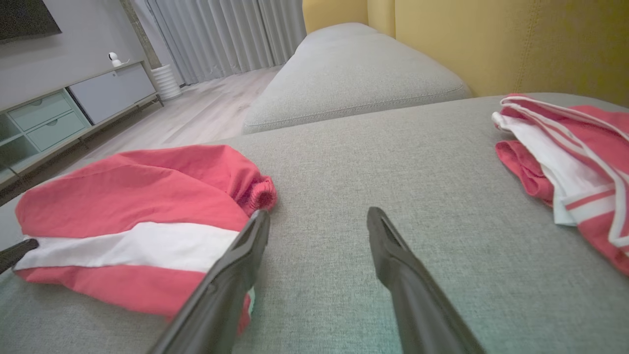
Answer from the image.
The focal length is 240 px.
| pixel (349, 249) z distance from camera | 0.168 m |
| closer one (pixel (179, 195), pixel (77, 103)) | pixel (179, 195) |
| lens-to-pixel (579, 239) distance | 0.142 m |
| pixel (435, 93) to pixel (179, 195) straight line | 0.523 m |
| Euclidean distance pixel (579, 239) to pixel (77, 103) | 2.665 m |
